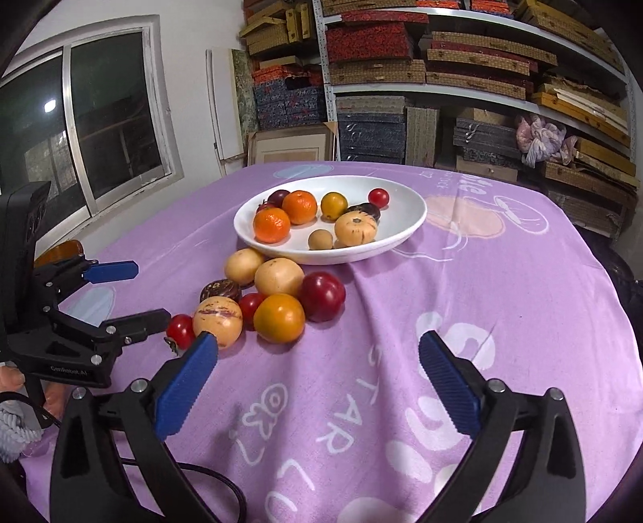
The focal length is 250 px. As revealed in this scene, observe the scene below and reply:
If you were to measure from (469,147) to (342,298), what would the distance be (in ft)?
4.081

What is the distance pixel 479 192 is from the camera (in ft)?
1.403

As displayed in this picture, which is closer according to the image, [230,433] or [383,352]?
[230,433]

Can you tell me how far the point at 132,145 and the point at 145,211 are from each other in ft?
1.406

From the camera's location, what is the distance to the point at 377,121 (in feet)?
3.853

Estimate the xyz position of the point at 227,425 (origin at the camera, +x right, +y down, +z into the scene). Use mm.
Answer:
(-61, 109, 134)

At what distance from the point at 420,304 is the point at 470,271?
8.5 cm

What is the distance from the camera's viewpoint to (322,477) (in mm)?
103

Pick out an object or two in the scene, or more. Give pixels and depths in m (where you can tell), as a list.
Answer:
- small red tomato [181, 329]: 0.175 m
- purple printed cloth [482, 302]: 0.197 m
- window [80, 120]
- white plate [409, 225]

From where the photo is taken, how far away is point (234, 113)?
140.1cm

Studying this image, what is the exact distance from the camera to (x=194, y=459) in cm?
11.1

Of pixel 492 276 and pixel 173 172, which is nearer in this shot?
pixel 492 276

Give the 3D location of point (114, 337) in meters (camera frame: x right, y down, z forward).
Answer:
(-0.122, 0.043, 0.107)

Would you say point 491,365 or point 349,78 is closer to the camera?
point 491,365

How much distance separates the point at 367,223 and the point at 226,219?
0.270 metres

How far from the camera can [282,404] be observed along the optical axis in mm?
147

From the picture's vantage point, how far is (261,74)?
4.419 ft

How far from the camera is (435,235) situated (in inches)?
11.91
